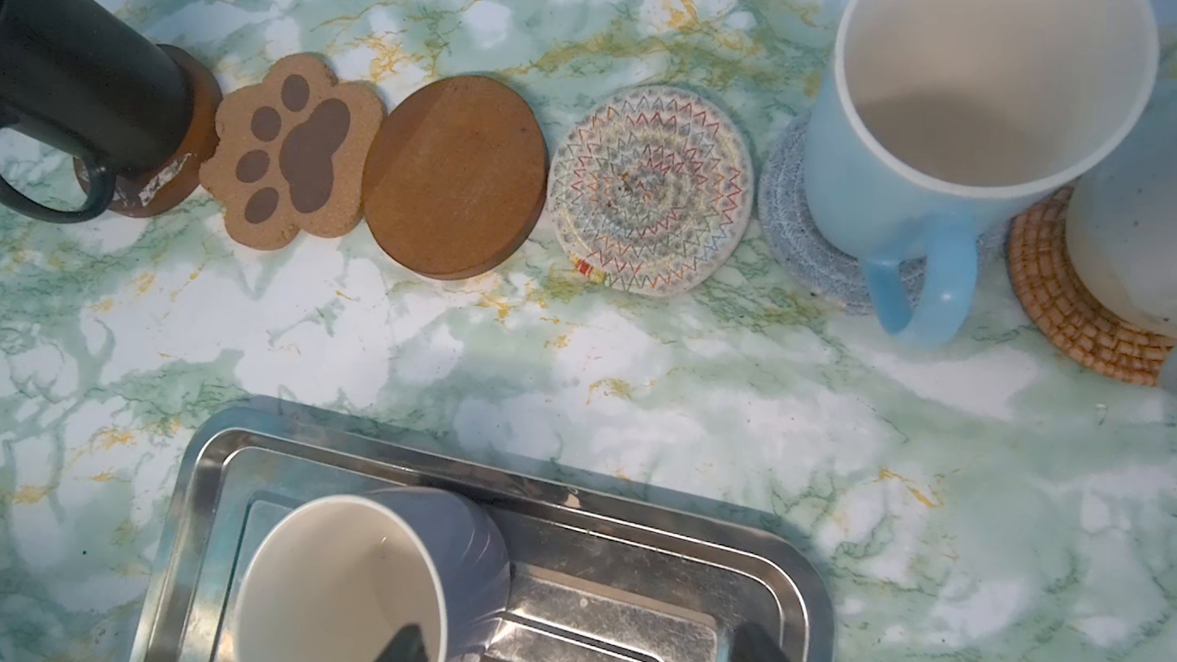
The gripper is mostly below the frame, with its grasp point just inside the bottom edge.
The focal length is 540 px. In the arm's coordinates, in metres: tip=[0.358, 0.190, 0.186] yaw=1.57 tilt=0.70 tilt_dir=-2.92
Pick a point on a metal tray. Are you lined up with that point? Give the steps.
Metal tray: pixel (639, 569)
Where the gripper would land, going straight down: (631, 540)
Offset right in the picture ≈ 0.003 m
Offset up in the picture ≈ -0.013 m
Picture right, in the arm's axes = (cos(yaw), sin(yaw)) = (cos(1.57), sin(1.57)) = (0.001, 1.000)
Picture up, in the arm's axes = (-sin(yaw), cos(yaw)) = (-1.000, 0.001)
Move = offset right · picture right + offset up · picture up = 0.003 · (0.001, 1.000) + (-0.013) · (-1.000, 0.001) = (0.013, 0.003) m
Target = tip + move = (0.358, 0.190) + (0.013, 0.003) = (0.371, 0.193) m
Length of the move = √(0.013² + 0.003²) = 0.013 m
Lined up (within 0.02 m)? 0.013 < 0.02, so yes
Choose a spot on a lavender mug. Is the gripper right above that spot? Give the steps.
Lavender mug: pixel (471, 560)
Where the gripper would land, going straight down: (631, 540)
Offset right in the picture ≈ -0.062 m
Offset up in the picture ≈ -0.004 m
Picture right, in the arm's axes = (cos(yaw), sin(yaw)) = (cos(1.57), sin(1.57)) = (0.001, 1.000)
Picture up, in the arm's axes = (-sin(yaw), cos(yaw)) = (-1.000, 0.001)
Move = offset right · picture right + offset up · picture up = -0.062 · (0.001, 1.000) + (-0.004) · (-1.000, 0.001) = (0.004, -0.062) m
Target = tip + move = (0.358, 0.190) + (0.004, -0.062) = (0.362, 0.128) m
Length of the move = √(0.004² + (-0.062)²) = 0.062 m
Lined up (within 0.02 m)? 0.062 ≥ 0.02, so no
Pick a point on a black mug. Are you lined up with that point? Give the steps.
Black mug: pixel (32, 45)
Where the gripper would land, going straight down: (631, 540)
Offset right in the picture ≈ -0.282 m
Offset up in the picture ≈ 0.219 m
Picture right, in the arm's axes = (cos(yaw), sin(yaw)) = (cos(1.57), sin(1.57)) = (0.001, 1.000)
Picture up, in the arm's axes = (-sin(yaw), cos(yaw)) = (-1.000, 0.001)
Move = offset right · picture right + offset up · picture up = -0.282 · (0.001, 1.000) + 0.219 · (-1.000, 0.001) = (-0.219, -0.282) m
Target = tip + move = (0.358, 0.190) + (-0.219, -0.282) = (0.139, -0.092) m
Length of the move = √((-0.219)² + (-0.282)²) = 0.357 m
Lined up (within 0.02 m)? 0.357 ≥ 0.02, so no
